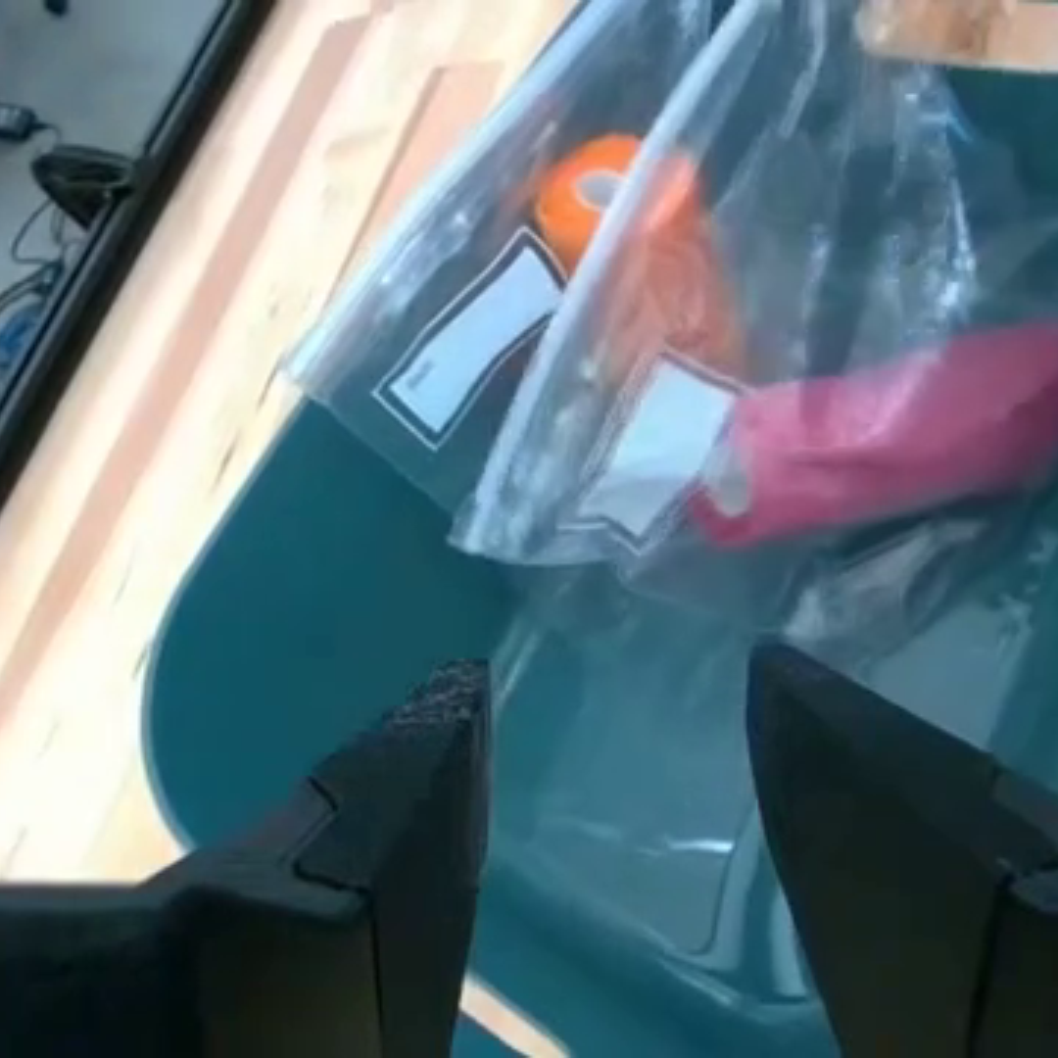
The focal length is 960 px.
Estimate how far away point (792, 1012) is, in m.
0.24
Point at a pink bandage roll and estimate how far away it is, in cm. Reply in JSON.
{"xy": [938, 427], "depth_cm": 23.9}
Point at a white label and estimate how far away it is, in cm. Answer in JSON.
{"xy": [495, 318], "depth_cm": 22.8}
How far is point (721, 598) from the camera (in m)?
0.28
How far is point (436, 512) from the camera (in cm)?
27.1
